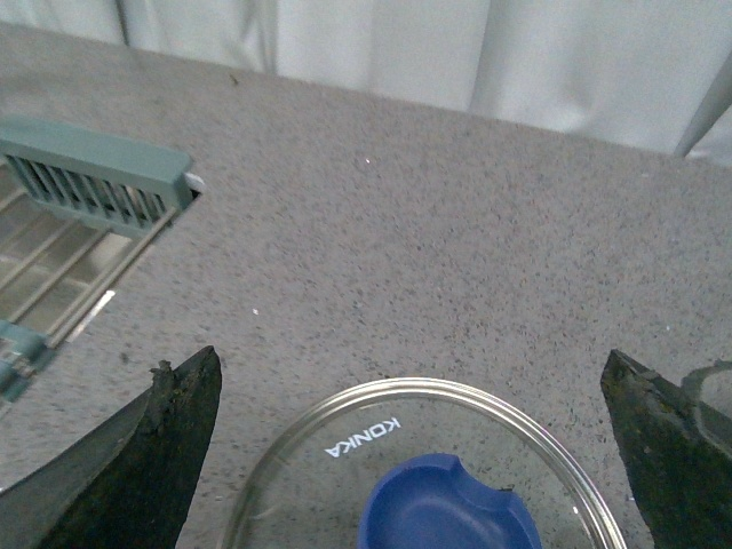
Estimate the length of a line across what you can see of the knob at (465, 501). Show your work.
Actual size ≈ 5.0 cm
Endpoints: (367, 501), (522, 501)
Apparent size = 522 - 367 = 155 px
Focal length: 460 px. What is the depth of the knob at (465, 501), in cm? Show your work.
Distance from the camera = focal length * actual size / apparent size = 460 * 5.0 / 155 = 14.8 cm
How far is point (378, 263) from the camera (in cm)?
29.2
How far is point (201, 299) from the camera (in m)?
0.268
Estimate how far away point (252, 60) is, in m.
0.466
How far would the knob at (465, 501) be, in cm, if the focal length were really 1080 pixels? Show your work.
Distance from the camera = focal length * actual size / apparent size = 1080 * 5.0 / 155 = 34.8 cm
